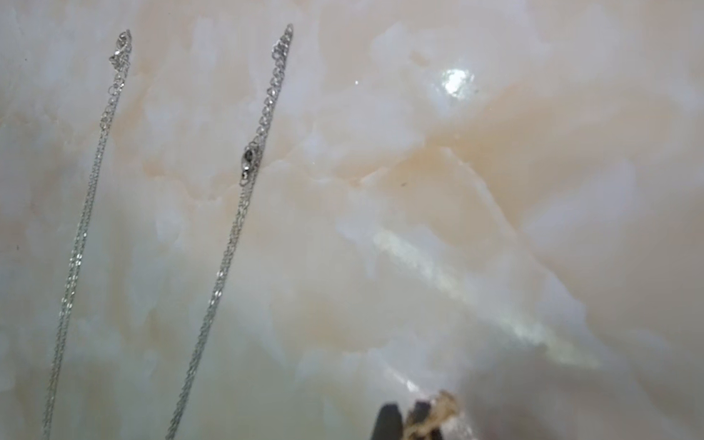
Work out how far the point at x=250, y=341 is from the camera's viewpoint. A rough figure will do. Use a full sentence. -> As far as I can tell, the point at x=250, y=341 is 158 mm from the camera.
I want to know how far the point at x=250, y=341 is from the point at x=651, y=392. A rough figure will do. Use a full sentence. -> The straight-line distance between the point at x=250, y=341 and the point at x=651, y=392 is 112 mm.
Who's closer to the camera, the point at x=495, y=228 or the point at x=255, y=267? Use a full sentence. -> Weighing the point at x=495, y=228 against the point at x=255, y=267 for camera distance, the nearer is the point at x=495, y=228.
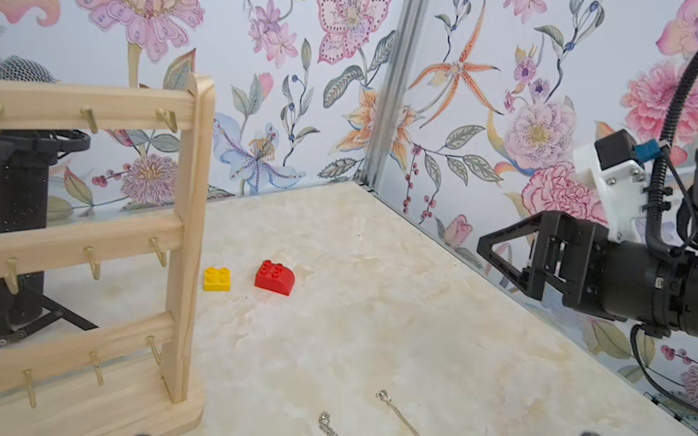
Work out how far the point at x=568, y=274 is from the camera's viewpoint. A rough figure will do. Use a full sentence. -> As far as I can tell, the point at x=568, y=274 is 316 mm from the camera.
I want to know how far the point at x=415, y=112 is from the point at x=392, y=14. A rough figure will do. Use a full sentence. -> The straight-line distance between the point at x=415, y=112 and the point at x=392, y=14 is 185 mm.
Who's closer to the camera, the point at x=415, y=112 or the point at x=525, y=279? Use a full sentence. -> Weighing the point at x=415, y=112 against the point at x=525, y=279 for camera distance, the nearer is the point at x=525, y=279.
